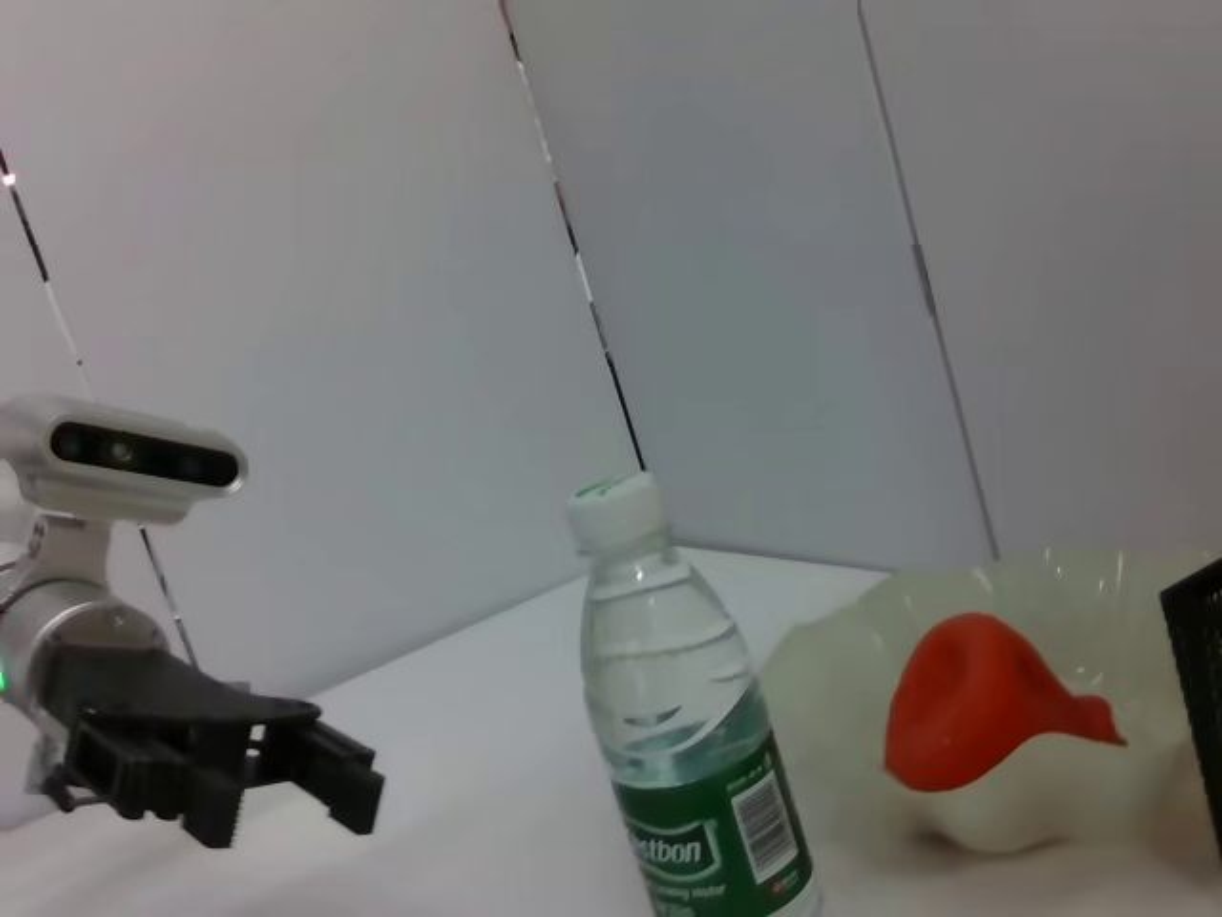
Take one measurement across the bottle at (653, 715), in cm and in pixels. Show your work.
True size ≈ 5.9 cm
Edge pixels: (593, 734), (758, 685)
Size in the image = √((758 − 593)² + (734 − 685)²) = 172 px
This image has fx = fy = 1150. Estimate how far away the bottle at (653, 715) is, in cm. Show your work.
Depth = focal length × true size ÷ size in the image = 1150 × 5.9 ÷ 172 = 39.4 cm
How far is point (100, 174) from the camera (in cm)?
82.8
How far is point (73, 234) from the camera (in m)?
0.823
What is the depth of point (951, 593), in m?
0.568
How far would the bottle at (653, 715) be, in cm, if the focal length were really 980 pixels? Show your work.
Depth = focal length × true size ÷ size in the image = 980 × 5.9 ÷ 172 = 33.6 cm
